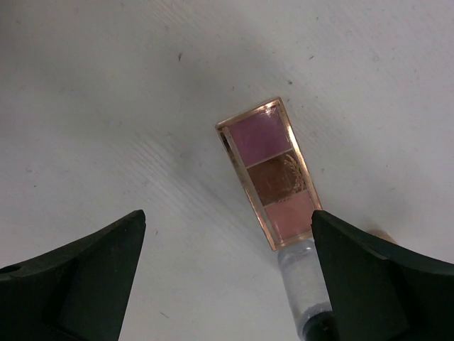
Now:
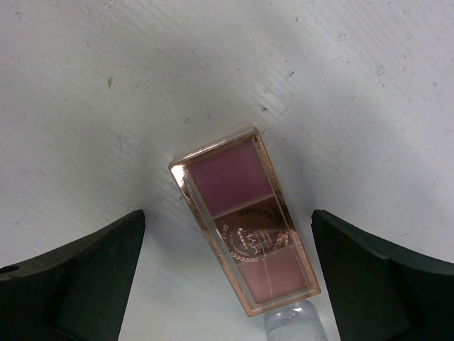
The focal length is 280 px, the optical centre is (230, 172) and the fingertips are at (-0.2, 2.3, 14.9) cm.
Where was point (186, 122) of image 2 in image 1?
[232, 90]
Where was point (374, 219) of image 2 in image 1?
[367, 175]
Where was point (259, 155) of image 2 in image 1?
[281, 119]
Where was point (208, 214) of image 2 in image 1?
[243, 164]
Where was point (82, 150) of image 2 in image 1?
[153, 107]
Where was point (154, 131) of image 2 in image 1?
[207, 97]
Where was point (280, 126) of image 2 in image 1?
[301, 96]
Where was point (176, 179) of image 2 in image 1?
[220, 136]
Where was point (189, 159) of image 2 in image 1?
[230, 121]
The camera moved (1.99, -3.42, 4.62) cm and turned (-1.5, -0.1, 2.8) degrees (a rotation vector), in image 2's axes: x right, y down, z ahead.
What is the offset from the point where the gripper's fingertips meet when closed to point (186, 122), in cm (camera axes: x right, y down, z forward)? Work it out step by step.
Same point in image 1: (232, 90)
Lens distortion: small
With the camera's turn undone = (232, 90) rotated by (1.5, 0.1, -2.8) degrees = (228, 82)
Disparity in x = 228 - 186 = 42 px
Pixels from centre = 228 - 230 = -2 px
Depth = (focal length * move right - pixels from centre * move ahead) / disparity = (280 * 1.99 - (-2) * 4.62) / 42 = (557.2 - (-9.24)) / 42 = 566.44 / 42 = 13.5 cm
Right of the camera = (x - centre x) * depth / focal length = (186 - 230) * 13.5 / 280 = -2.1 cm
Down from the camera = (y - centre y) * depth / focal length = (122 - 172) * 13.5 / 280 = -2.4 cm
Offset = (right, down, depth) - fingertips = (-2.1, -2.4, 13.5) - (-0.2, 2.3, 14.9) = (-1.9, -4.7, -1.4) cm
Between the fingers? no
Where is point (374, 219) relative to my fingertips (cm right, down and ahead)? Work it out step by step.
Same point in image 1: (367, 175)
Lens distortion: small
With the camera's turn undone = (367, 175) rotated by (1.5, 0.1, -2.8) degrees = (367, 161)
Disparity in y = 161 - 219 = -58 px
Pixels from centre = 161 - 172 = -11 px
Depth = (focal length * move down - pixels from centre * move ahead) / disparity = (280 * (-3.42) - (-11) * 4.62) / (-58) = (-957.6 - (-50.82)) / (-58) = -906.78 / (-58) = 15.6 cm
Right of the camera = (x - centre x) * depth / focal length = (374 - 230) * 15.6 / 280 = 8.0 cm
Down from the camera = (y - centre y) * depth / focal length = (219 - 172) * 15.6 / 280 = 2.6 cm
Offset = (right, down, depth) - fingertips = (8.0, 2.6, 15.6) - (-0.2, 2.3, 14.9) = (8.2, 0.3, 0.7) cm
Between the fingers? no
